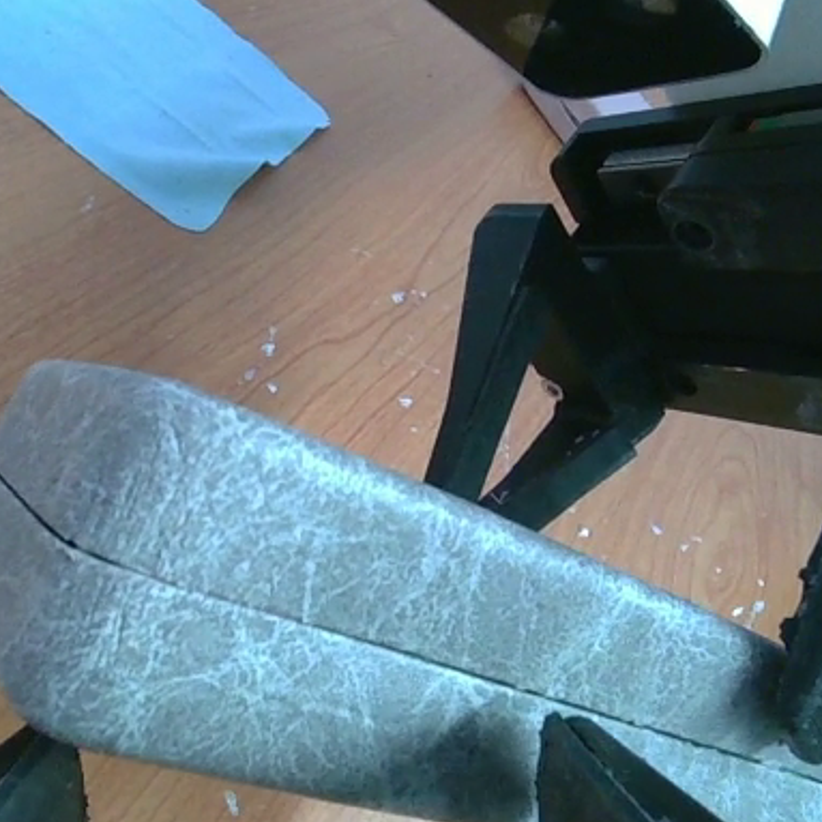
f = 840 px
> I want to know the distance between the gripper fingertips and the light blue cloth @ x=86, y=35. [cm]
Something like 33.3 centimetres.
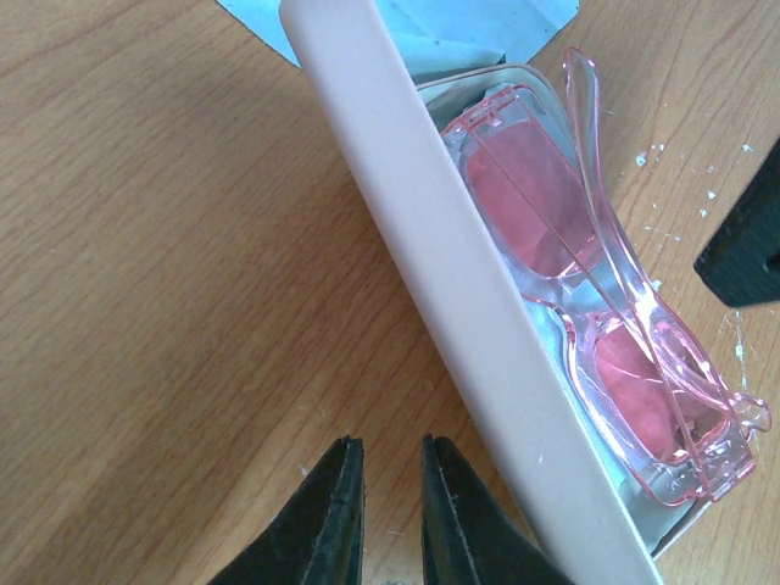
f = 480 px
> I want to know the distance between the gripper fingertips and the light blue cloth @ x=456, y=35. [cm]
Something like 15.8 centimetres.
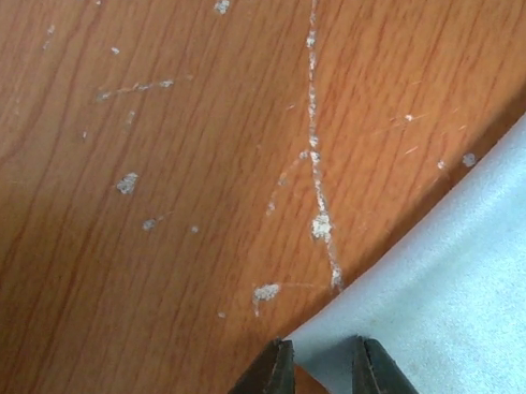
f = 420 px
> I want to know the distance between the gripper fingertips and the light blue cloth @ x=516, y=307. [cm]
Something like 4.5 centimetres.
